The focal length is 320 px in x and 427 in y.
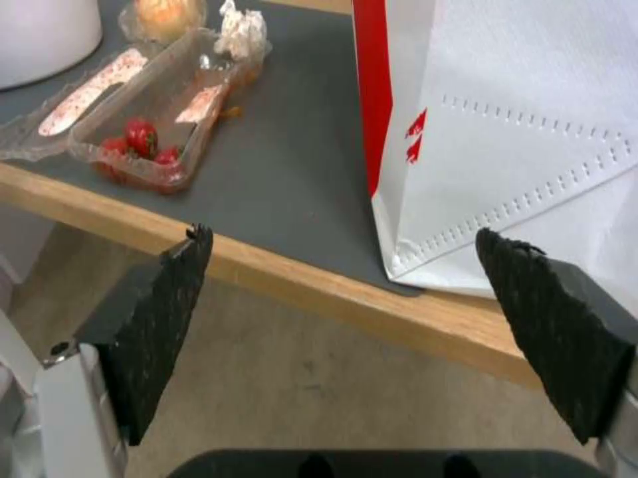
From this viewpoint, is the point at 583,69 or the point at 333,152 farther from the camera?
the point at 333,152

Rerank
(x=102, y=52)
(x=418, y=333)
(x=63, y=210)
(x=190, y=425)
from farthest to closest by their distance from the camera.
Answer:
(x=190, y=425), (x=102, y=52), (x=63, y=210), (x=418, y=333)

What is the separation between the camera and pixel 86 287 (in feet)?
3.714

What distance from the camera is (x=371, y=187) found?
0.237 meters

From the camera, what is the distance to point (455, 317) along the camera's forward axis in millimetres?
215

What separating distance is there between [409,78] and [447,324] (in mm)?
120

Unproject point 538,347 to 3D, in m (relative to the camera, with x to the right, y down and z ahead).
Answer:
(0.062, 0.023, 0.092)

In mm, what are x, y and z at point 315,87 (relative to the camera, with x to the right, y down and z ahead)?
(-6, -134, 375)

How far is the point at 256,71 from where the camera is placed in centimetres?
37.1

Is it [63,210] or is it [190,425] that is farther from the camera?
[190,425]

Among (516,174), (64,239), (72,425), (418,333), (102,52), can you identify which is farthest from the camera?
(64,239)

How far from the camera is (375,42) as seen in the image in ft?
0.614

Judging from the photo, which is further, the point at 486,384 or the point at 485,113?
the point at 486,384

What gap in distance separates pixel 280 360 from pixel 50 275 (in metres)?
0.890

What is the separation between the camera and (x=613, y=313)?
0.077m

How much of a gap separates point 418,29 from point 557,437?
1098mm

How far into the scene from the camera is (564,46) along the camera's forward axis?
0.135 metres

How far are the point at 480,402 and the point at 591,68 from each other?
980 mm

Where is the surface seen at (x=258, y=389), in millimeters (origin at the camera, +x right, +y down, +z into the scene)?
(-181, 324, 938)

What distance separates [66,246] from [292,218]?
4.450ft

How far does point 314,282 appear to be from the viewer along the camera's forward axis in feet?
0.757

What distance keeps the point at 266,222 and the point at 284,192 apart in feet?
0.098

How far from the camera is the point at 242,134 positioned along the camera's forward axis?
12.52 inches
